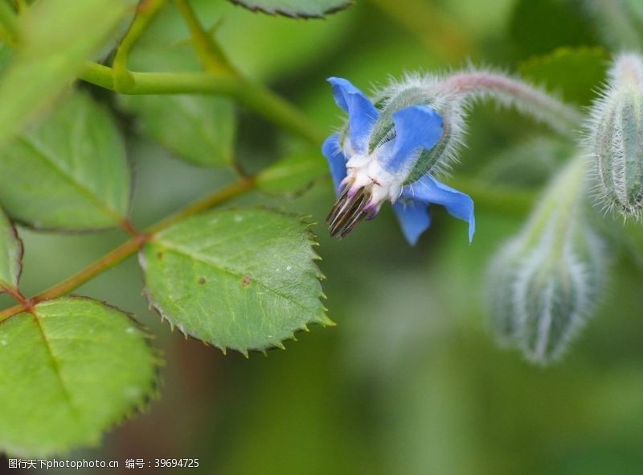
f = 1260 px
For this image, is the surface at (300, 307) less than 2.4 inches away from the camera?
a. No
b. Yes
a
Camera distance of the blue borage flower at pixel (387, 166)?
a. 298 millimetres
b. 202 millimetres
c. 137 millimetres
c
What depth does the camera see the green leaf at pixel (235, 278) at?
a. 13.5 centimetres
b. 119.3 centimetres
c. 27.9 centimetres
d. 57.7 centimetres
a
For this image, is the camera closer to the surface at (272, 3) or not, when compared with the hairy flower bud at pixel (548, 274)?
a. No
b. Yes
b
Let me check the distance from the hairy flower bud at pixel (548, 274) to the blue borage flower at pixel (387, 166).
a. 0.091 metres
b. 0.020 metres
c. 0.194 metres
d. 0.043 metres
d
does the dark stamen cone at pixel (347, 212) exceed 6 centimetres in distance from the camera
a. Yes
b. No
a
